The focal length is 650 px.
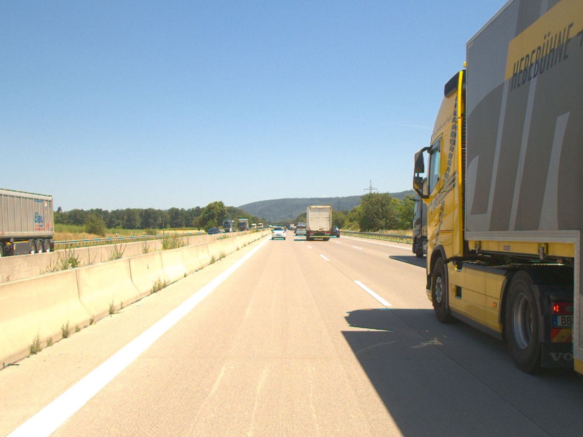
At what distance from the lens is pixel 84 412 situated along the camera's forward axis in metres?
5.40

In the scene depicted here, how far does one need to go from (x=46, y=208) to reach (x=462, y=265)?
39547 mm

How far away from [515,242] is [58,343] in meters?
5.81

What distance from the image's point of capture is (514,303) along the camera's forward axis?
24.1 feet

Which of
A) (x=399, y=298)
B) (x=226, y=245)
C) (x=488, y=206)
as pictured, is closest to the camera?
(x=488, y=206)

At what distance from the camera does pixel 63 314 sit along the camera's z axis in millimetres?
9285

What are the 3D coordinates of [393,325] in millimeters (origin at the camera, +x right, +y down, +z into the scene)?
(1589, 1597, 10121)

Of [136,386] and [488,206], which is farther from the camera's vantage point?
[488,206]

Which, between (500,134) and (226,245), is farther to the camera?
(226,245)

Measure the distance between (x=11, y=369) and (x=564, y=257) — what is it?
576cm

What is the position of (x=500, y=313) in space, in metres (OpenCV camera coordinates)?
(2.54, 1.10, 7.86)

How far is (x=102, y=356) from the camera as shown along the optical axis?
7611 millimetres

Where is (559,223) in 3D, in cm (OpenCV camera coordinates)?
(256, 5, 617)

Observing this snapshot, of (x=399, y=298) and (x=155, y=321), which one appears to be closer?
(x=155, y=321)

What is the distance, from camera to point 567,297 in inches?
239

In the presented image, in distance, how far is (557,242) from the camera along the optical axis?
627cm

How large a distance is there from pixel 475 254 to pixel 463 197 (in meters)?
0.92

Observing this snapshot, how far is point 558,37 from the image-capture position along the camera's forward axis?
6263 mm

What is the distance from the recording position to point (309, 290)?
15.5m

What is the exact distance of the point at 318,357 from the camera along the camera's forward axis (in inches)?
301

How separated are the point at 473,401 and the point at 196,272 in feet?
53.8

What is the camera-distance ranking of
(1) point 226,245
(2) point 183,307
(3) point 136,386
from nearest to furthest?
(3) point 136,386 < (2) point 183,307 < (1) point 226,245

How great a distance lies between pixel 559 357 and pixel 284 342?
12.0 feet
